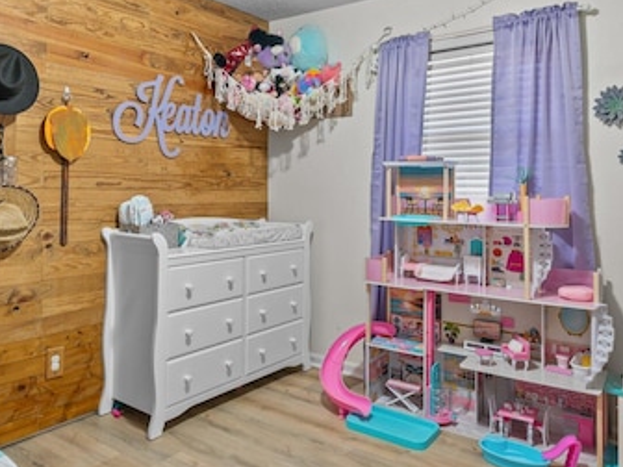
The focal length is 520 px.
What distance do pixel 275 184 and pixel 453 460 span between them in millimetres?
2181

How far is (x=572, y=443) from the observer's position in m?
2.41

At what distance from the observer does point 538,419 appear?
2.73 m

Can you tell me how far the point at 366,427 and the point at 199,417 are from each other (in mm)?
899

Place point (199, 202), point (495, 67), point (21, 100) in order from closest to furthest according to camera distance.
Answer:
point (21, 100) → point (495, 67) → point (199, 202)

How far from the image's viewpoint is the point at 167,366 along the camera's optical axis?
2.69 m

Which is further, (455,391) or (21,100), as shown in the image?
(455,391)

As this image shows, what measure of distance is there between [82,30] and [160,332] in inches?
63.7

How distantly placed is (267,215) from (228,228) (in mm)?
927

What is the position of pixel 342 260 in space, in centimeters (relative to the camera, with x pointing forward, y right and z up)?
(358, 20, -17)

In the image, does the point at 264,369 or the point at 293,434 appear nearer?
the point at 293,434

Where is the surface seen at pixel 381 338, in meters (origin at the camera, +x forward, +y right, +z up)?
(3.10, 0.40, -0.60)

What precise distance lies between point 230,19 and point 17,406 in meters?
2.64

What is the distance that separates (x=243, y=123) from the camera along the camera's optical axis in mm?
3677

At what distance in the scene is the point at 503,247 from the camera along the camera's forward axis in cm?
284

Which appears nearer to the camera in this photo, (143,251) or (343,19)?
(143,251)

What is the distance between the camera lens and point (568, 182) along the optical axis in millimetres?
2660

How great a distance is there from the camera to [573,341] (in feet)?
8.78

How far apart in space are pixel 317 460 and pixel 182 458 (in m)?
0.62

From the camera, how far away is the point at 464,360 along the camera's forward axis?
9.37 ft

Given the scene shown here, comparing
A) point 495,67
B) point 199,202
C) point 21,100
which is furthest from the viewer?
point 199,202

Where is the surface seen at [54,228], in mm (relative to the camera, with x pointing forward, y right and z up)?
(2635, -1304, 30)

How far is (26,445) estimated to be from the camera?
255 cm
